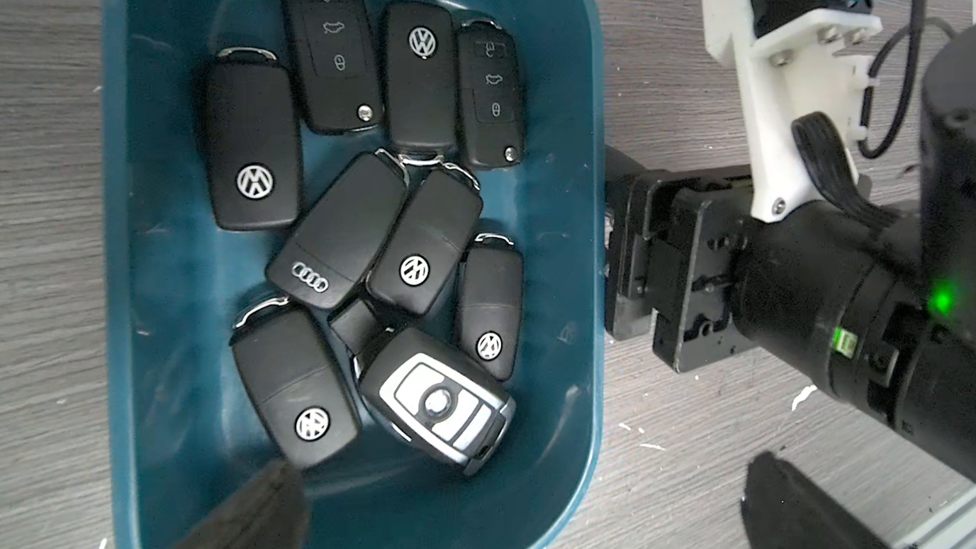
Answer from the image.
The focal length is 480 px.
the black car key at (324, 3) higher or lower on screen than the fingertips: higher
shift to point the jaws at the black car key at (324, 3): left by 3.1 inches, then up by 3.0 inches
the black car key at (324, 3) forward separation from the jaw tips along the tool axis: 5.9 inches
